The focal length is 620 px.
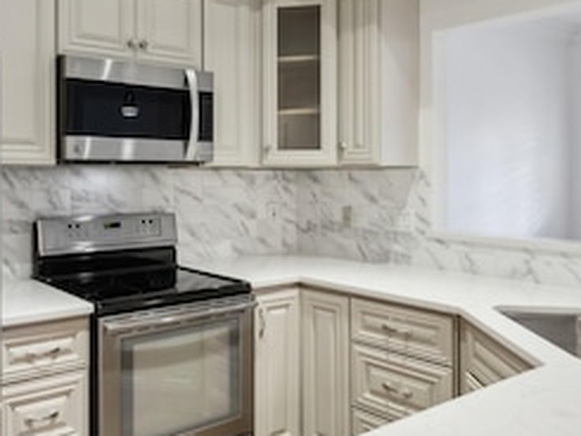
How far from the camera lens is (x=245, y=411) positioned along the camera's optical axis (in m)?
2.61

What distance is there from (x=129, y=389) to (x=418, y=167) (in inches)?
70.0

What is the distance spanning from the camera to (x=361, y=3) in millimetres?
3003

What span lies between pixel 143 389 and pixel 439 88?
79.2 inches

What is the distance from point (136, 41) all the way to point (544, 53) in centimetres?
403

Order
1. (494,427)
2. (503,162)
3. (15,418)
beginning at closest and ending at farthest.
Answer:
(494,427)
(15,418)
(503,162)

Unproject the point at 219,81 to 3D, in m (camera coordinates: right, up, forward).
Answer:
(-0.36, 0.66, 2.90)

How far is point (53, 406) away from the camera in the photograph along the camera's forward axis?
6.56ft

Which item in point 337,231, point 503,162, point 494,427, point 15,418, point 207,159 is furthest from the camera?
point 503,162

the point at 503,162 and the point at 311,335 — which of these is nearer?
the point at 311,335

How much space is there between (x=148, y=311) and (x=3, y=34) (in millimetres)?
1169

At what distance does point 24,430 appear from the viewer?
1937 millimetres

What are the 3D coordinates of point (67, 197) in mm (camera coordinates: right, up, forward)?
(-1008, 90, 2621)

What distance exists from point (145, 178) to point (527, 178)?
3.46 meters

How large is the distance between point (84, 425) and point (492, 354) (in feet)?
4.45

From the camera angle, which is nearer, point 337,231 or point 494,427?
point 494,427

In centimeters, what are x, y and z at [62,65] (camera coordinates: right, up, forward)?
(-89, 60, 225)

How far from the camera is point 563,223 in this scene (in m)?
5.87

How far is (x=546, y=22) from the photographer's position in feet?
17.8

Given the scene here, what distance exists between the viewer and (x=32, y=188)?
251 centimetres

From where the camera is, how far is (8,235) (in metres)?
2.43

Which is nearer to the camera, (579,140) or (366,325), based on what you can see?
(366,325)

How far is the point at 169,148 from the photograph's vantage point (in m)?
2.59
